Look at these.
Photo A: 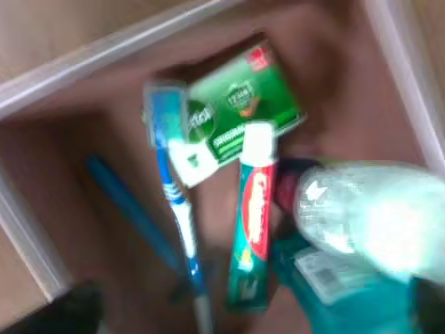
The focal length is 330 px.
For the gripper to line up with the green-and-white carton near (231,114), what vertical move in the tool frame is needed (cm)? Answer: up by 2cm
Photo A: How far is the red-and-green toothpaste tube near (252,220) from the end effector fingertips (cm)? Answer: approx. 12cm
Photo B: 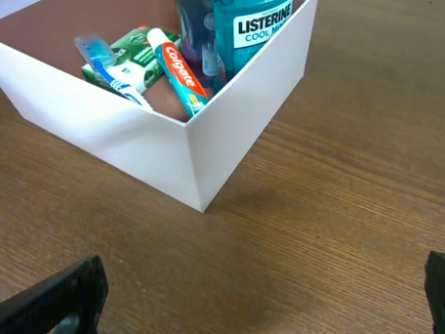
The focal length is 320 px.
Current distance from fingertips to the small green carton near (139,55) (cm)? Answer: approx. 27cm
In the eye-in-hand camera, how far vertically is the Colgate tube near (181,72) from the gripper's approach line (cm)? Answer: up by 2cm
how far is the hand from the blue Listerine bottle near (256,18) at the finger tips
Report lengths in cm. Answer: approx. 18cm
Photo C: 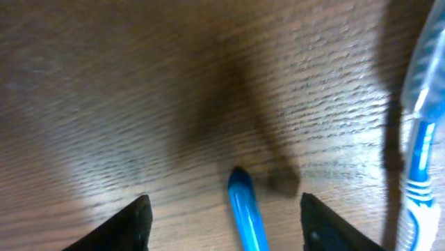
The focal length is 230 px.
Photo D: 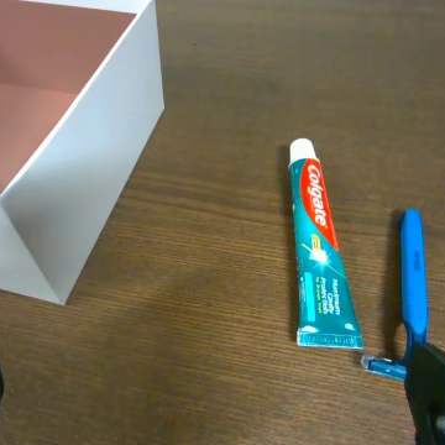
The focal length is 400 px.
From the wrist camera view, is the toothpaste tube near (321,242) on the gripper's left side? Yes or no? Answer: no
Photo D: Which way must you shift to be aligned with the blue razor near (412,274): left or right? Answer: right
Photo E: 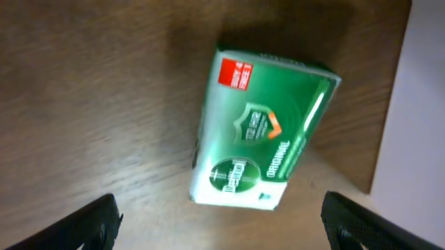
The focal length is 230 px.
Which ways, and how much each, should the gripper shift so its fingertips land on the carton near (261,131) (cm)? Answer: right by 2cm / up by 2cm / forward by 2cm
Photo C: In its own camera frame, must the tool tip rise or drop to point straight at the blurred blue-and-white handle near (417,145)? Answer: up
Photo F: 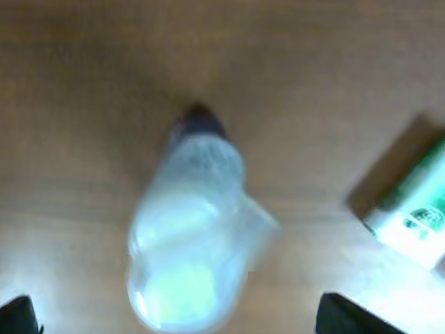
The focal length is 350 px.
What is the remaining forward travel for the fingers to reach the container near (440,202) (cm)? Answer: approx. 14cm
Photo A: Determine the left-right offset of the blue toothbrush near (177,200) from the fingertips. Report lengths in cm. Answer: left by 5cm
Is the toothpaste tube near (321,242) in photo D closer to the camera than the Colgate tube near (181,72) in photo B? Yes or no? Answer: yes
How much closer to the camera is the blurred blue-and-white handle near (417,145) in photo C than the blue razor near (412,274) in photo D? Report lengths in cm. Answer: 14cm
